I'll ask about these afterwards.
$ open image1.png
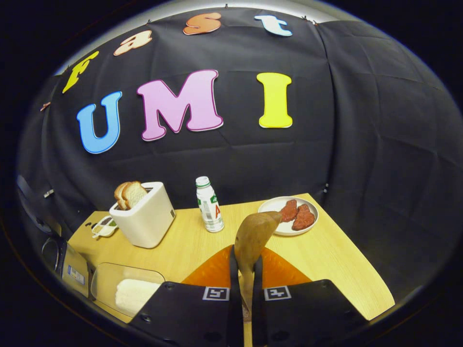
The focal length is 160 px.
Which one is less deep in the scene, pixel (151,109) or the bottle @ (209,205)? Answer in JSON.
{"estimate": "bottle @ (209,205)"}

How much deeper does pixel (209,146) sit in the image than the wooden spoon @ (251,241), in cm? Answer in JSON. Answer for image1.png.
{"estimate_cm": 55.3}

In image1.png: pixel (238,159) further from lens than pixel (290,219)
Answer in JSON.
{"estimate": true}

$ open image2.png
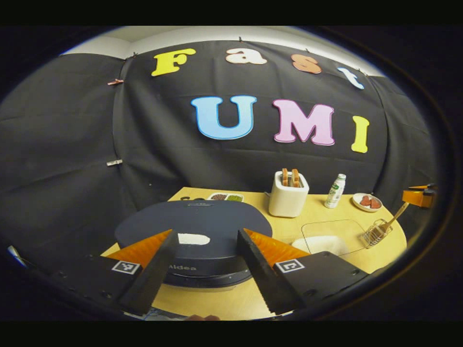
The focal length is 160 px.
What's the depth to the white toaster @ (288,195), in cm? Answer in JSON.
{"estimate_cm": 54.7}

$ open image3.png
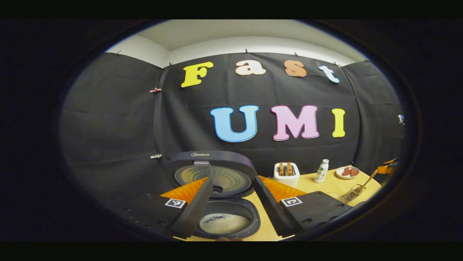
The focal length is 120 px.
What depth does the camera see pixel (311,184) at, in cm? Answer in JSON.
{"estimate_cm": 53.4}

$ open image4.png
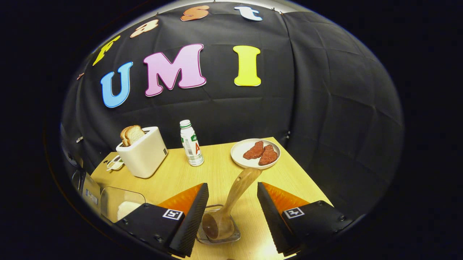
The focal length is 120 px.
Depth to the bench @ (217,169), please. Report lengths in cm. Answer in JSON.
{"estimate_cm": 41.3}

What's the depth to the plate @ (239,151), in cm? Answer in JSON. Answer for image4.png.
{"estimate_cm": 50.1}

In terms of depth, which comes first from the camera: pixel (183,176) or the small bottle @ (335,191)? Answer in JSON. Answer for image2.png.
{"estimate": "small bottle @ (335,191)"}

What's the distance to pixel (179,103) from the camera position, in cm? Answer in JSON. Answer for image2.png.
{"estimate_cm": 75.9}

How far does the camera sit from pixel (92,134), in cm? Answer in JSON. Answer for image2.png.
{"estimate_cm": 62.1}

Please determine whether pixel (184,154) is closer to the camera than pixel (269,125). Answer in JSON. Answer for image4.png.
{"estimate": true}

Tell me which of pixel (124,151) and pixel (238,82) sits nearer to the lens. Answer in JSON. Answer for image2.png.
{"estimate": "pixel (238,82)"}

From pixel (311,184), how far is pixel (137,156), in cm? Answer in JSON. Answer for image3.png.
{"estimate_cm": 131.4}

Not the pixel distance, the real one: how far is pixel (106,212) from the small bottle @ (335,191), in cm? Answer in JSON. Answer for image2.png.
{"estimate_cm": 135.1}

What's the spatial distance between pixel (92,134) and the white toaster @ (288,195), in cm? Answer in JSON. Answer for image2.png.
{"estimate_cm": 110.4}

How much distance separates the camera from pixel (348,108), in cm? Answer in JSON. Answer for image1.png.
{"estimate_cm": 56.7}

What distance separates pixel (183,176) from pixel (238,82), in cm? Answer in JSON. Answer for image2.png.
{"estimate_cm": 70.7}

